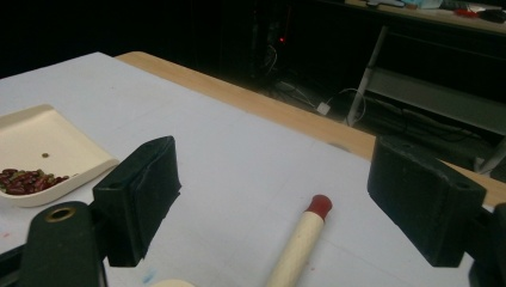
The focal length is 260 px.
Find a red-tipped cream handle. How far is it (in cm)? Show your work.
Pixel: (301, 239)
Opposite edges: (290, 238), (312, 249)
Size in the image = √((312 - 290)² + (249 - 238)²) = 25 px
Physical size ≈ 2.2 cm
Depth = focal length × physical size / size in the image = 260 × 2.2 / 25 = 22.9 cm
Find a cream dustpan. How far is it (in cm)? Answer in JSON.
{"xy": [37, 136], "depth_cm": 33.7}
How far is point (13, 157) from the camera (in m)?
0.30
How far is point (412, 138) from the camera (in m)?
1.61
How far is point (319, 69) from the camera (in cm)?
178.2
